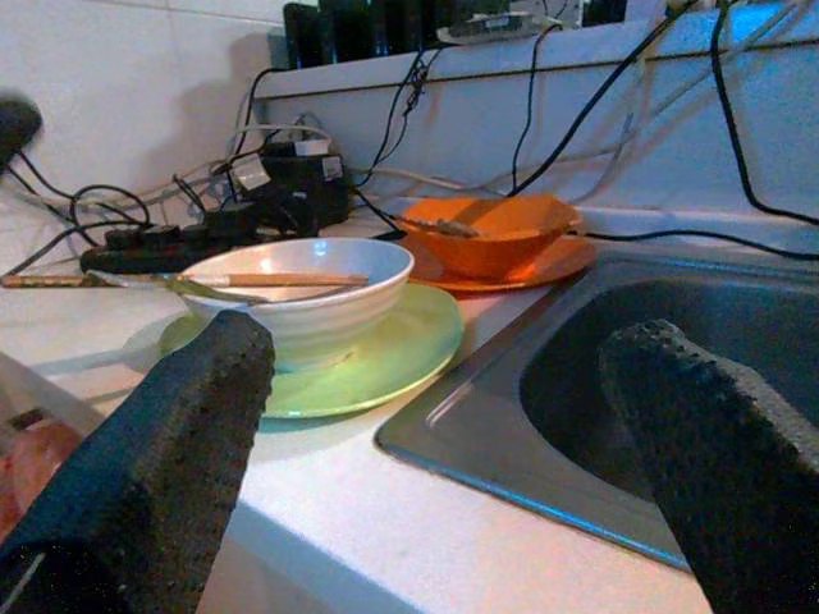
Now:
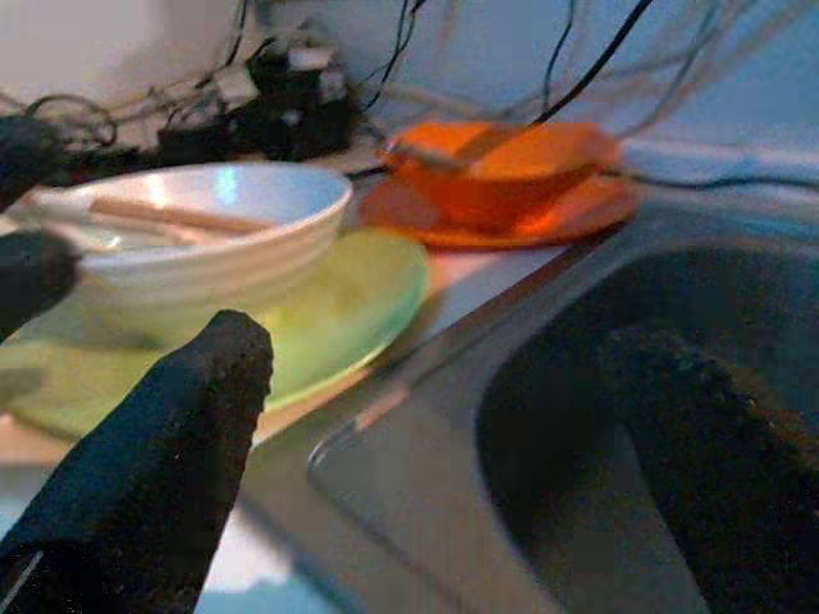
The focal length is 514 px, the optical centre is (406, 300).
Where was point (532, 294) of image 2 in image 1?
[534, 321]
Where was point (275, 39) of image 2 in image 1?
[277, 133]
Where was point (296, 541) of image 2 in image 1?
[438, 463]
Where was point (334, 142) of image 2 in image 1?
[338, 214]
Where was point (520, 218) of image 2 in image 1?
[512, 268]
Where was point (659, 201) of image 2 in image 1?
[609, 251]
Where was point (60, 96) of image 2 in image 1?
[99, 186]
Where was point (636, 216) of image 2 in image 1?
[596, 262]
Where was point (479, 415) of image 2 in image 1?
[521, 395]
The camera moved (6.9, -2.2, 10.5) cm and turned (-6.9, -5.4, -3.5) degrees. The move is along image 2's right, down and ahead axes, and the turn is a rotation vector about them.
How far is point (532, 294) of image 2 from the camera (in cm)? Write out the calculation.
In image 1: (534, 321)
Lens distortion: small
Without the rotation = (534, 321) rotated by (6.9, 5.4, 3.5) degrees = (587, 268)
Disparity in x = 587 - 532 = 55 px
Pixels from centre = 587 - 406 = 181 px
Depth = (focal length * move right - pixels from centre * move ahead) / disparity = (514 * 6.9 - 181 * 10.5) / 55 = (3546.6 - 1900.5) / 55 = 1646.1 / 55 = 29.9 cm
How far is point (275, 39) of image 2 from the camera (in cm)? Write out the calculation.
In image 1: (277, 133)
Lens distortion: small
Without the rotation = (277, 133) rotated by (6.9, 5.4, 3.5) degrees = (335, 59)
Disparity in x = 335 - 275 = 60 px
Pixels from centre = 335 - 406 = -71 px
Depth = (focal length * move right - pixels from centre * move ahead) / disparity = (514 * 6.9 - (-71) * 10.5) / 60 = (3546.6 - (-745.5)) / 60 = 4292.1 / 60 = 71.5 cm
